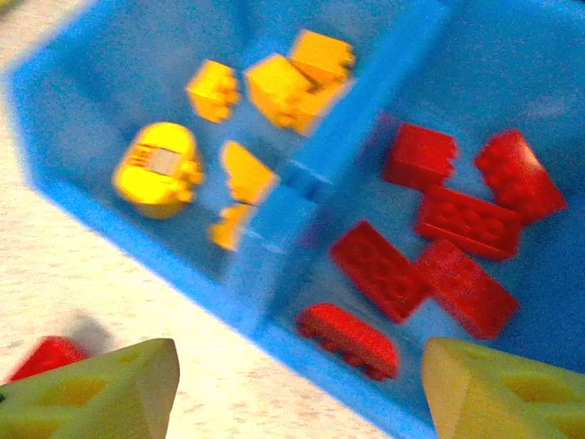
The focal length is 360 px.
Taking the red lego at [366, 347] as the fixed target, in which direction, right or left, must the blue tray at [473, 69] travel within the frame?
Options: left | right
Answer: left
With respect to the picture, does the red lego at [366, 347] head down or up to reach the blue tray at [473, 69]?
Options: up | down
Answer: up
